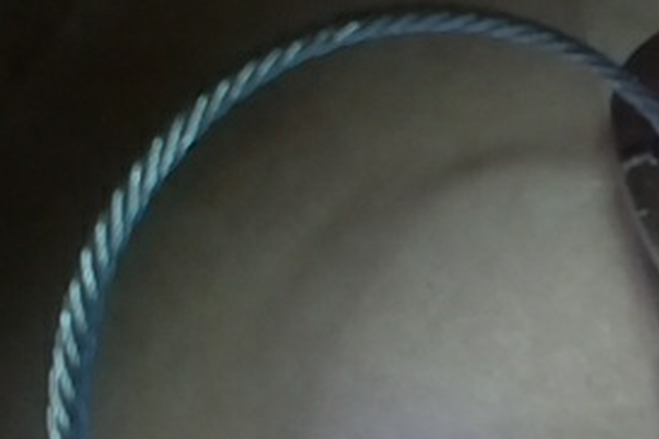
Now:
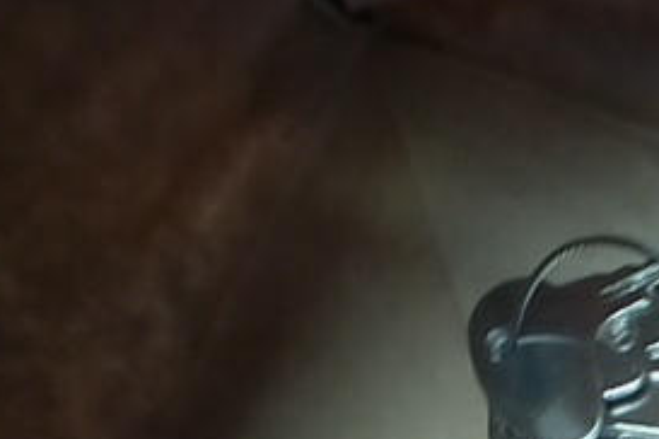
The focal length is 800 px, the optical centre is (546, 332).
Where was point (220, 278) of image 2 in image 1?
out of view
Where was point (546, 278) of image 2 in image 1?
out of view
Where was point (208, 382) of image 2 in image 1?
[36, 146]
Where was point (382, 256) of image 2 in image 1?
out of view
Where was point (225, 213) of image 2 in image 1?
out of view
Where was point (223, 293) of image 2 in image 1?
out of view
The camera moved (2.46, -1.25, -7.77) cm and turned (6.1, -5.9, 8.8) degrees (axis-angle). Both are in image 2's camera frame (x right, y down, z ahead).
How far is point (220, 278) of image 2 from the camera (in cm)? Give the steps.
Match in image 1: out of view, so can't triangulate
Depth by eye ~ 15.9 cm
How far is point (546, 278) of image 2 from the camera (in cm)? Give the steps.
Match in image 1: out of view, so can't triangulate
Depth by eye ~ 14.6 cm
